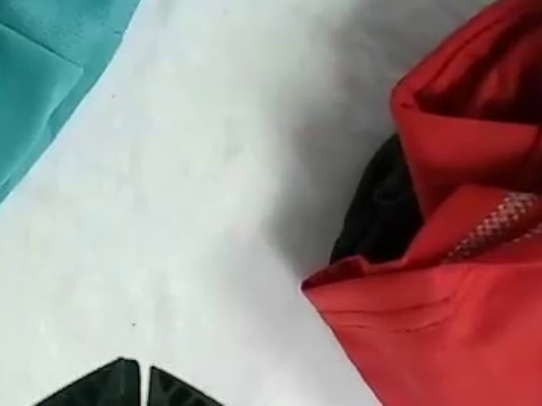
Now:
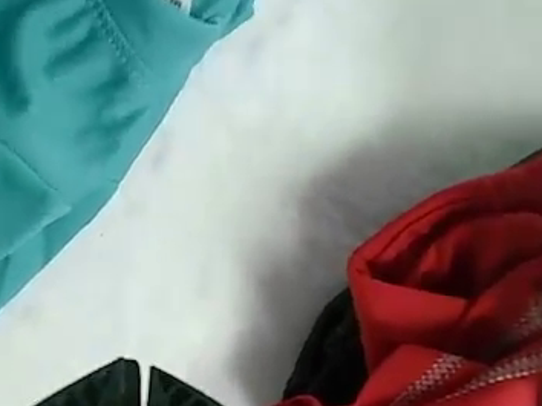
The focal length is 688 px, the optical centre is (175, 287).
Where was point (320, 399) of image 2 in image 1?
[369, 257]
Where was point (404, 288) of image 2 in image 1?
[462, 120]
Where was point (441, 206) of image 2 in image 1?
[504, 13]
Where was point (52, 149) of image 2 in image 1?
[42, 1]
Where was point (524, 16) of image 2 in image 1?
out of view
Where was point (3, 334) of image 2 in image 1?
[19, 220]
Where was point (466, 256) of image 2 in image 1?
[536, 72]
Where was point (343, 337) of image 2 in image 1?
[394, 188]
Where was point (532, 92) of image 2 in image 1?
out of view
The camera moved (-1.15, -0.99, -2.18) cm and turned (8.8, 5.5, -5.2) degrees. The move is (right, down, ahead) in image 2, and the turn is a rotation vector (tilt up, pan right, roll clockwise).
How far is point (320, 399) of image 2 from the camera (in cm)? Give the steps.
In image 1: (369, 257)
Lens distortion: small
Corrected for the turn = (369, 257) rotated by (-8.8, -5.5, 5.2) degrees = (298, 377)
Disparity in x = 298 - 320 = -22 px
Pixels from centre = 298 - 175 = 123 px
Depth = (focal length * move right - pixels from centre * move ahead) / disparity = (688 * (-1.15) - 123 * (-2.18)) / (-22) = (-791.2 - (-268.14)) / (-22) = -523.06 / (-22) = 23.8 cm
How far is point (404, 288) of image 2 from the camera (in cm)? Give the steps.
In image 1: (462, 120)
Lens distortion: small
Corrected for the turn = (462, 120) rotated by (-8.8, -5.5, 5.2) degrees = (390, 254)
Disparity in y = 254 - 288 = -34 px
Pixels from centre = 254 - 287 = -33 px
Depth = (focal length * move down - pixels from centre * move ahead) / disparity = (688 * (-0.99) - (-33) * (-2.18)) / (-34) = (-681.12 - 71.94) / (-34) = -753.06 / (-34) = 22.1 cm
